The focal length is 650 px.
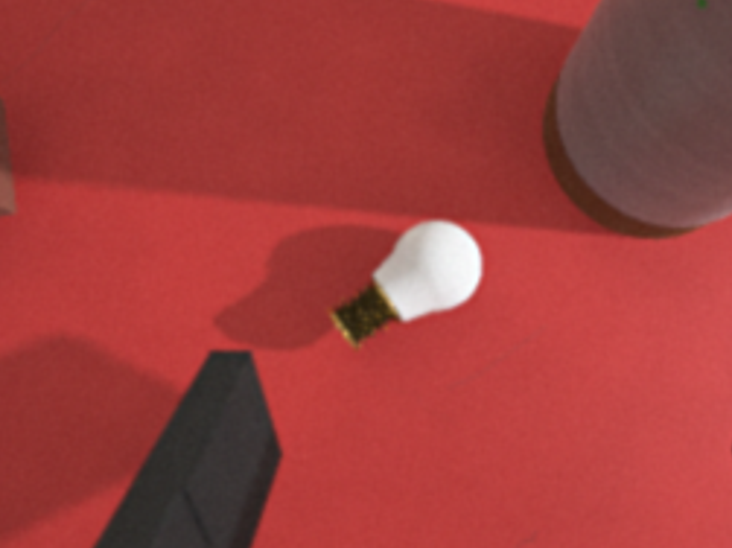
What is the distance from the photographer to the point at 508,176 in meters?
0.16

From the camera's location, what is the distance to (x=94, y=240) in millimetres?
160

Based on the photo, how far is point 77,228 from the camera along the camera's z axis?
0.16 meters

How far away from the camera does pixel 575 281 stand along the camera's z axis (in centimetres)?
15.3

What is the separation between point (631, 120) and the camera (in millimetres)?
109

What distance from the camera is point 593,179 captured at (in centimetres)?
13.7

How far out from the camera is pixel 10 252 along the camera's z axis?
16.0 centimetres

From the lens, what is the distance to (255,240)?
0.16 meters
